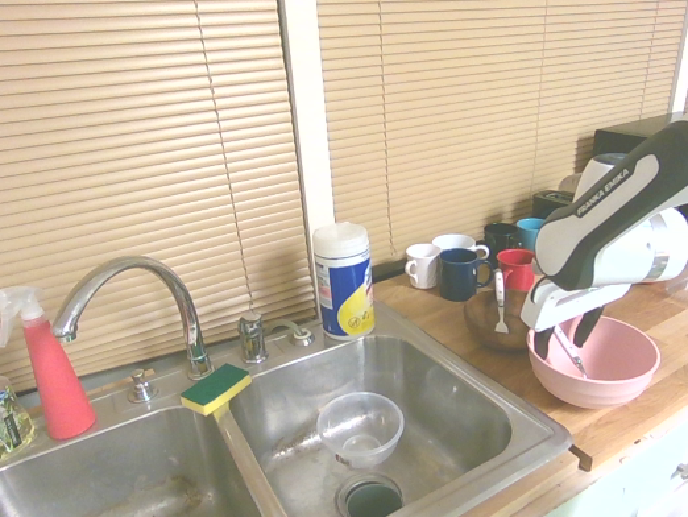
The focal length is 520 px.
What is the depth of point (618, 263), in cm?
59.4
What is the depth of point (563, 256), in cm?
60.1
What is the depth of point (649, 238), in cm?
59.7
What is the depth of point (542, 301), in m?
0.738
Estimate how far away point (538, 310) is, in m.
0.746
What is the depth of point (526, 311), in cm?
76.7
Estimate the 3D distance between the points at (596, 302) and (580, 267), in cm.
25.2
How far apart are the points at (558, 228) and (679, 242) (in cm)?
13.7
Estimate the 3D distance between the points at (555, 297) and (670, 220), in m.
0.186
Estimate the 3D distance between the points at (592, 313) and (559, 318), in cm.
9.8
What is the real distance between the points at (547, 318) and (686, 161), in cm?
35.1
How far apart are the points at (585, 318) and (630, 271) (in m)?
0.270
